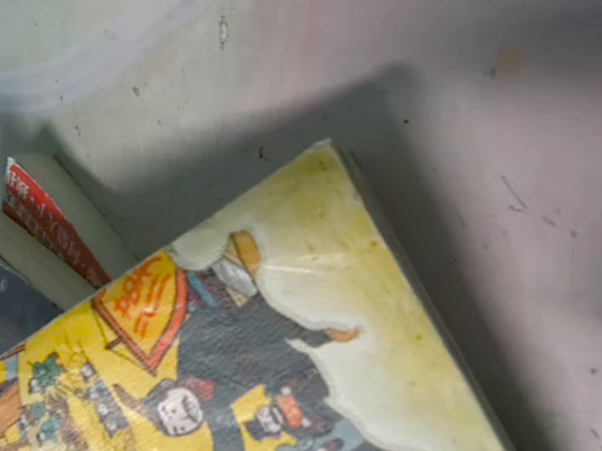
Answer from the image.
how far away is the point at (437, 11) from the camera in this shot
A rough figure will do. 0.14m
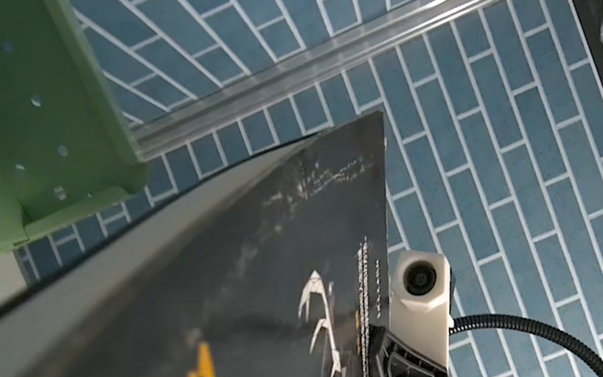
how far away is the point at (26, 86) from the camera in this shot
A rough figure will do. 0.36m
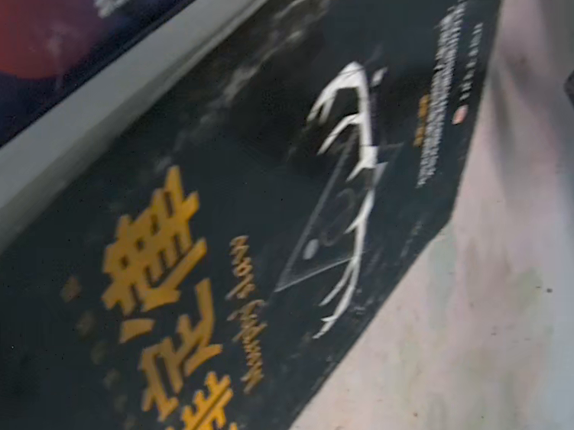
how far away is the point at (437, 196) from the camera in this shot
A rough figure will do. 0.24m
